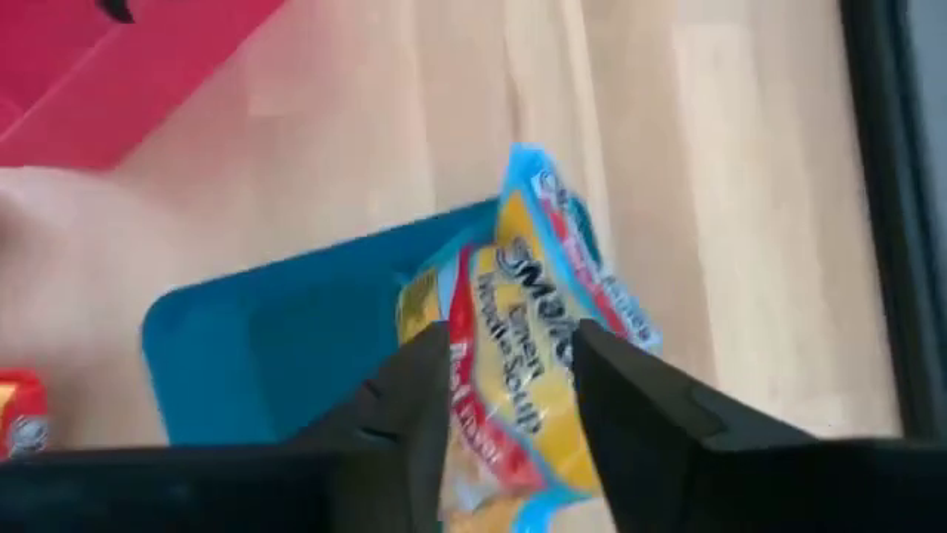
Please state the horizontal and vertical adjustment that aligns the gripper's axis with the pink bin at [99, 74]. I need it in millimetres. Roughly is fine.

169 mm left, 61 mm up

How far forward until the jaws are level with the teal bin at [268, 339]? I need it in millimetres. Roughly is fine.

127 mm

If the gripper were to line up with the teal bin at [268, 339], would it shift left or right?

left

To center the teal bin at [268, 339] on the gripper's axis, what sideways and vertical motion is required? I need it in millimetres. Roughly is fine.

118 mm left, 69 mm down

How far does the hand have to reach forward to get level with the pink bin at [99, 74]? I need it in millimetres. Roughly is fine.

122 mm

